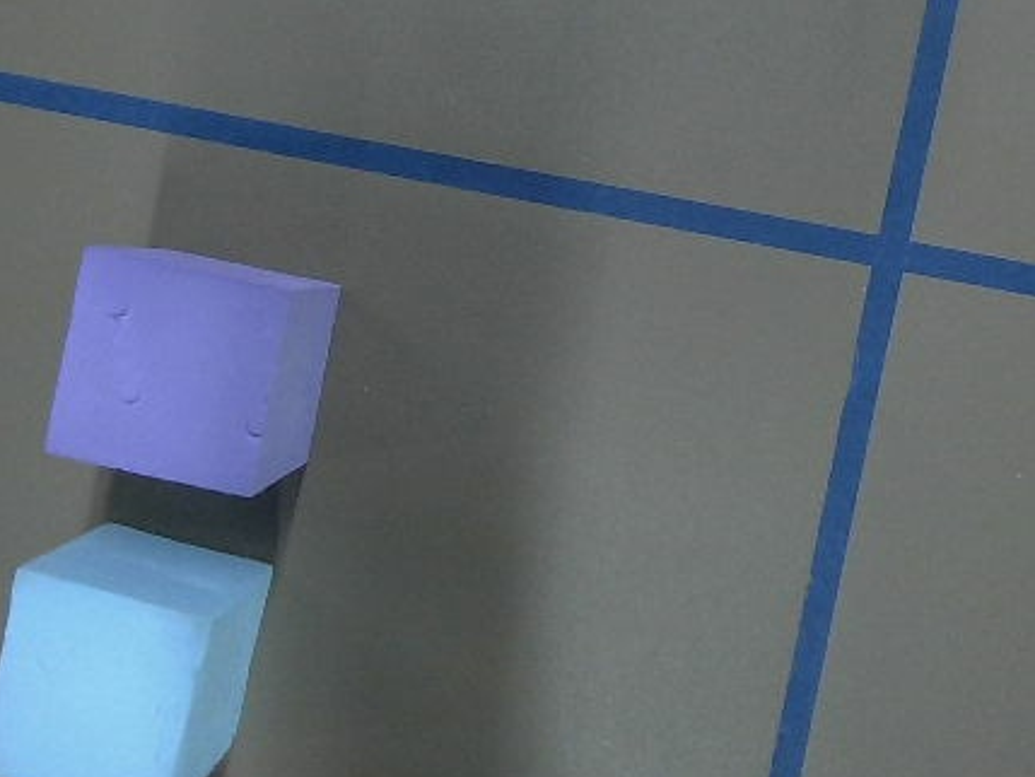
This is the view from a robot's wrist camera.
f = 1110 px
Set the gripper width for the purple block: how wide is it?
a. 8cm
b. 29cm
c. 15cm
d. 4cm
a
